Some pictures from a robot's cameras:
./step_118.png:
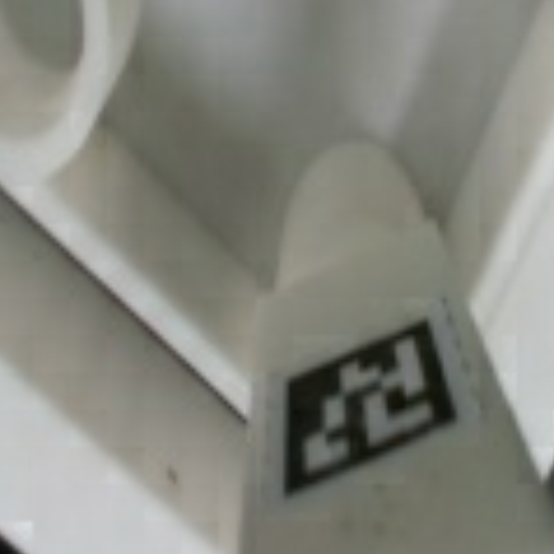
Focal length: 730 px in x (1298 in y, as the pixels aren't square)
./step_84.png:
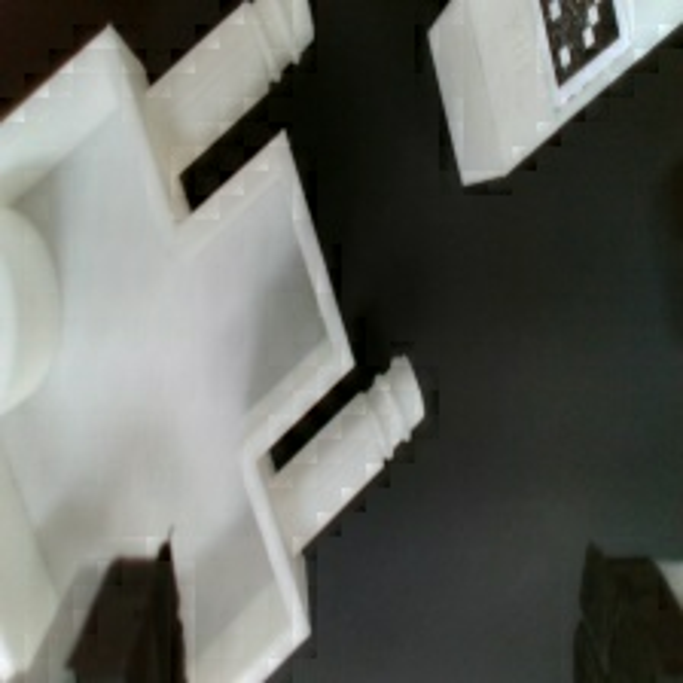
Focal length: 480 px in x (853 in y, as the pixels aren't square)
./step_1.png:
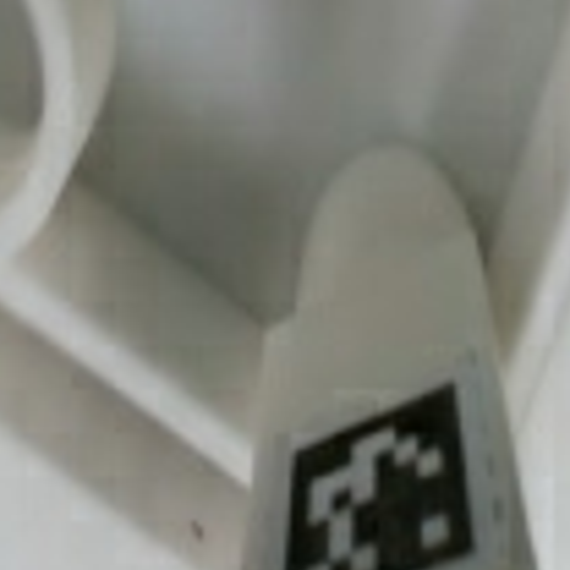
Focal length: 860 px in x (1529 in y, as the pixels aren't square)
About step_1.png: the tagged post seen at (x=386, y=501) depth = 92 millimeters
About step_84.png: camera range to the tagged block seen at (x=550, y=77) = 129 millimeters
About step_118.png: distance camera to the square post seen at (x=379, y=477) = 80 millimeters
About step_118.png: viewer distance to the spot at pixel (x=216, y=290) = 152 millimeters
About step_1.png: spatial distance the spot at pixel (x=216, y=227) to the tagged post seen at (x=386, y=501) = 70 millimeters
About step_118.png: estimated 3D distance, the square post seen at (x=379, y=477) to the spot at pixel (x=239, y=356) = 68 millimeters
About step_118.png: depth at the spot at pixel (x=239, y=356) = 146 millimeters
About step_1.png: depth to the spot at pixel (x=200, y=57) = 149 millimeters
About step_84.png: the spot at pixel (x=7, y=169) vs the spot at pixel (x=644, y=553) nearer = The spot at pixel (x=7, y=169)
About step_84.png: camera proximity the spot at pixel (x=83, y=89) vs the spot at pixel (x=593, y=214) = The spot at pixel (x=83, y=89)
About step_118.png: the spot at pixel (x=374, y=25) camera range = 148 millimeters
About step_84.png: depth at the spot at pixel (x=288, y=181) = 122 millimeters
